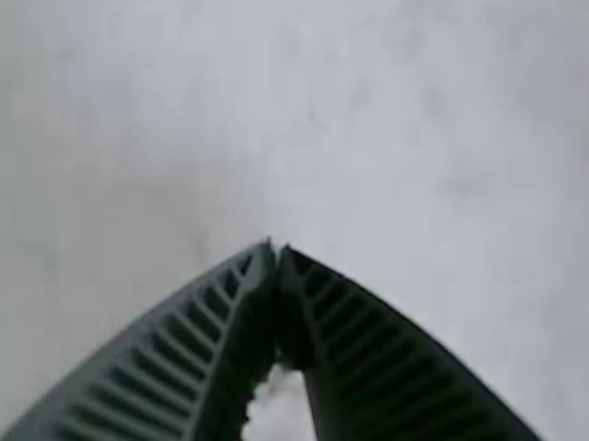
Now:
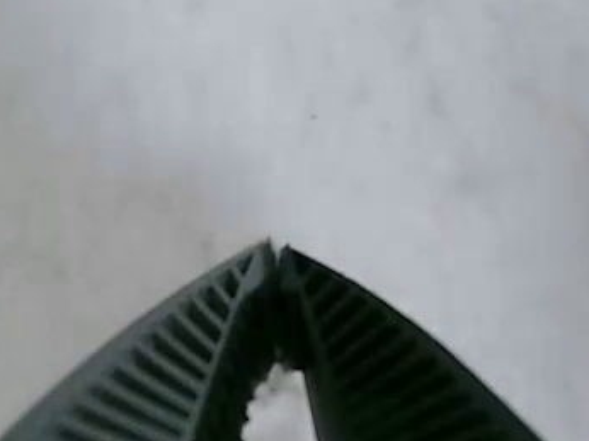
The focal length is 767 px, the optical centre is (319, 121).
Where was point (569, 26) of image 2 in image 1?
[569, 34]
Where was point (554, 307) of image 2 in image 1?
[547, 313]
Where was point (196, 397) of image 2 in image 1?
on the gripper
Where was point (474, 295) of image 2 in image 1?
[468, 300]
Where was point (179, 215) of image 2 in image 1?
[174, 212]
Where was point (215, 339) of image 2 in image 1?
on the gripper
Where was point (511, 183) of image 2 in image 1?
[508, 189]
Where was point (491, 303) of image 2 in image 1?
[485, 309]
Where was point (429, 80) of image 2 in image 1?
[429, 84]
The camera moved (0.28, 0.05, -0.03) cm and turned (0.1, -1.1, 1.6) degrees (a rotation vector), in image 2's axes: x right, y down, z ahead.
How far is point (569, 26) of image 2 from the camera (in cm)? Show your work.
Same point in image 1: (569, 34)
Lens distortion: small
Corrected for the turn = (569, 34) rotated by (-0.1, 1.1, -1.6) degrees = (583, 28)
Parallax in x = 583 - 569 = 14 px
Pixels from centre = 583 - 319 = 264 px
Depth = (focal length * move right - pixels from centre * move ahead) / parallax = (767 * 0.28 - 264 * (-0.03)) / 14 = (214.76 - (-7.92)) / 14 = 222.68 / 14 = 15.9 cm
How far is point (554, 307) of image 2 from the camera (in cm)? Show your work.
Same point in image 1: (547, 313)
Lens distortion: small
Corrected for the turn = (547, 313) rotated by (-0.1, 1.1, -1.6) degrees = (569, 309)
Parallax in x = 569 - 554 = 15 px
Pixels from centre = 569 - 319 = 250 px
Depth = (focal length * move right - pixels from centre * move ahead) / parallax = (767 * 0.28 - 250 * (-0.03)) / 15 = (214.76 - (-7.5)) / 15 = 222.26 / 15 = 14.8 cm
